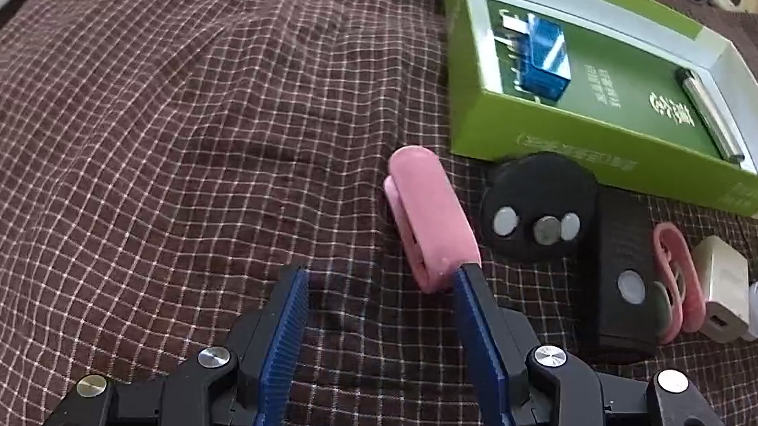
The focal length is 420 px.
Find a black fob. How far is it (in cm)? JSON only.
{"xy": [627, 284], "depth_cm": 12.3}
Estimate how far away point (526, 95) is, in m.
0.193
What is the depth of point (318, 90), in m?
0.183
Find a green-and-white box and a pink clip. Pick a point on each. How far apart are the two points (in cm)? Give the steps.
Green-and-white box: at (606, 139), depth ≈ 14.5 cm
Pink clip: at (432, 227), depth ≈ 12.6 cm
Offset in the image plane ≈ 7.7 cm
Depth offset = 14.5 − 12.6 = 1.9 cm
Total distance = √(offset in the image plane² + depth offset²) = √(7.7² + 1.9²) = 7.9 cm
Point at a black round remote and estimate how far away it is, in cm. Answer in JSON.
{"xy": [539, 208], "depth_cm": 13.7}
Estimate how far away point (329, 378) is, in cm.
10.9
